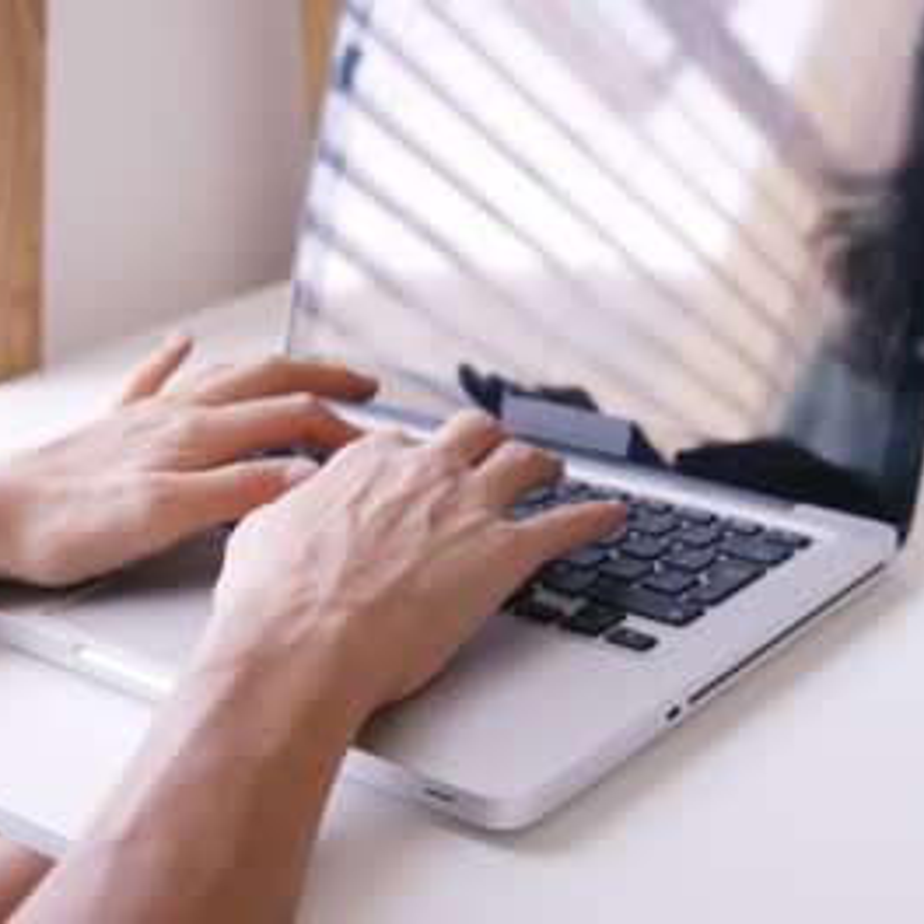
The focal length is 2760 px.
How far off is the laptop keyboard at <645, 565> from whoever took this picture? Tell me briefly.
From the lens, the laptop keyboard at <645, 565> is about 1.000 m away.

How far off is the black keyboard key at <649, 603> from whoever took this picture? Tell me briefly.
From the lens, the black keyboard key at <649, 603> is about 0.969 m away.

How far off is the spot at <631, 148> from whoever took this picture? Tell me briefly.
From the lens, the spot at <631, 148> is about 1.104 m away.

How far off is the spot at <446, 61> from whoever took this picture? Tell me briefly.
From the lens, the spot at <446, 61> is about 1.166 m away.

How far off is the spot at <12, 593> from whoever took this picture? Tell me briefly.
From the lens, the spot at <12, 593> is about 1.000 m away.

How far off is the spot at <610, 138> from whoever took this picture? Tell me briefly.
From the lens, the spot at <610, 138> is about 1.109 m away.

